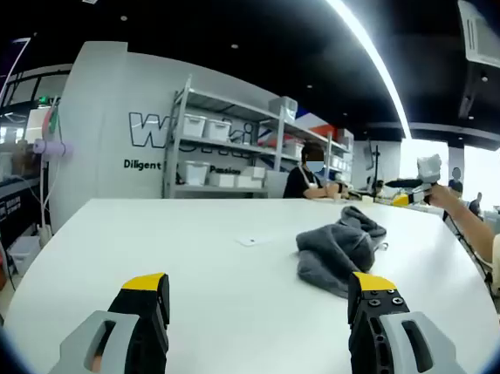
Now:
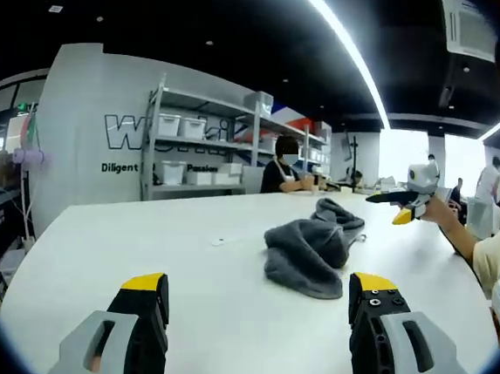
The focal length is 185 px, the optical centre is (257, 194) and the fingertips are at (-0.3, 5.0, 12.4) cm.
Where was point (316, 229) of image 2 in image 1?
[345, 235]
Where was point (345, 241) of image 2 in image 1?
[372, 248]
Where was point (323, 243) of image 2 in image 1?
[352, 248]
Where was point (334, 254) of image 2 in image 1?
[362, 258]
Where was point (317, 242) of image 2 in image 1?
[347, 247]
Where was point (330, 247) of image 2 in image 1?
[358, 252]
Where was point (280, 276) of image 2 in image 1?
[314, 277]
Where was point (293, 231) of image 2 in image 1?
[326, 235]
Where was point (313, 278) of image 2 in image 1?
[344, 280]
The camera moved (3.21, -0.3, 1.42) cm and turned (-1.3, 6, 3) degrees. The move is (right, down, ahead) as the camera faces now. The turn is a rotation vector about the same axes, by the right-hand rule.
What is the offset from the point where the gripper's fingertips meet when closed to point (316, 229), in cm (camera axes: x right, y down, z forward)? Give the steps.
Same point in image 1: (345, 235)
Lens distortion: too large to triangulate
Depth ≈ 32.1 cm
Right of the camera ≈ 10.8 cm
Down from the camera ≈ 6.3 cm
Offset = (right, down, depth) - fingertips = (10.8, 6.3, 32.1) - (-0.3, 5.0, 12.4) = (11.1, 1.3, 19.7) cm
Between the fingers? no
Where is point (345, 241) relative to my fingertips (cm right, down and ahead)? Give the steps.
Same point in image 1: (372, 248)
Lens distortion: too large to triangulate
Depth ≈ 30.1 cm
Right of the camera ≈ 16.1 cm
Down from the camera ≈ 8.5 cm
Offset = (right, down, depth) - fingertips = (16.1, 8.5, 30.1) - (-0.3, 5.0, 12.4) = (16.4, 3.5, 17.7) cm
Between the fingers? no
